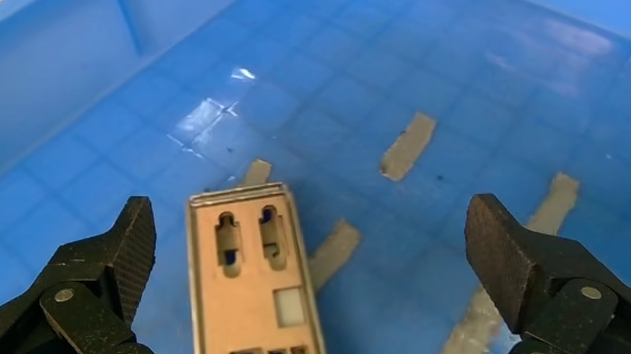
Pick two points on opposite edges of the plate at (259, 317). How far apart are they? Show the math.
Physical size ~ 4.9 cm
Opposite edges: (191, 305), (313, 292)
Apparent size = sqrt((313 - 191)**2 + (305 - 292)**2) = 123 px
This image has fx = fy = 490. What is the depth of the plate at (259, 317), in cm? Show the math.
Distance from the camera = focal length * physical size / apparent size = 490 * 4.9 / 123 = 19.5 cm
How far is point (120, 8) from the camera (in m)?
0.28
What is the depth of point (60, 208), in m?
0.25
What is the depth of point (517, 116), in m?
0.27
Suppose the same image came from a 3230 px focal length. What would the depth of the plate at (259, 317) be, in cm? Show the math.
Distance from the camera = focal length * physical size / apparent size = 3230 * 4.9 / 123 = 128.7 cm
